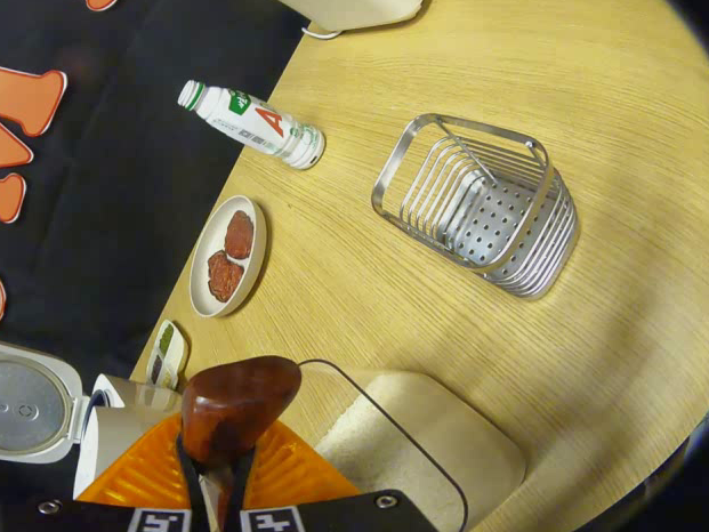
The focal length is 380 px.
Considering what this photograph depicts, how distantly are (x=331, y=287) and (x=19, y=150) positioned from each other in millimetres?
646

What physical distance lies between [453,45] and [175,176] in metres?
0.600

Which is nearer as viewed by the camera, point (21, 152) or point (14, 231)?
point (21, 152)

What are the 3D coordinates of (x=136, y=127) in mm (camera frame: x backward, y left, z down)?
(-564, 396, -309)

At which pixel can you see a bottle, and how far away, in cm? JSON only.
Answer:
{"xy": [255, 126], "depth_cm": 38.1}

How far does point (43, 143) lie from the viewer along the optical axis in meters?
0.467

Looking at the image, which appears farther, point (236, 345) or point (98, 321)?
point (98, 321)

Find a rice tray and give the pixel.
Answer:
(426, 457)

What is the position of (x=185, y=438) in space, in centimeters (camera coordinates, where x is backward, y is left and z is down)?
(-8.6, 4.3, 5.7)

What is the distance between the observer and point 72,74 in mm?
434

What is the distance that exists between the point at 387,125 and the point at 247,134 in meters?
0.163

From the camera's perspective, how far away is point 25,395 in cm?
33.4

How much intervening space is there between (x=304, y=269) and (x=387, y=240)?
0.125 meters

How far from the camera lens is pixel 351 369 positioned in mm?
335

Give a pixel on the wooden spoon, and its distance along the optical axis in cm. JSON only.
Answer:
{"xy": [238, 408], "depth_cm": 7.8}

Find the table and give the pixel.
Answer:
[620,171]

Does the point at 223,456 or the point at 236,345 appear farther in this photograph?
the point at 236,345

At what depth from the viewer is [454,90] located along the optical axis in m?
0.321

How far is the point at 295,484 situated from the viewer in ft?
0.272

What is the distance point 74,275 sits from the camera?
0.642 m

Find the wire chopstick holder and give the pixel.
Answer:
[477, 206]

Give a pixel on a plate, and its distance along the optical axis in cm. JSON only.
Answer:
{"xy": [226, 257], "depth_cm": 55.8}

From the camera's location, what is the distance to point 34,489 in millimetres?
508
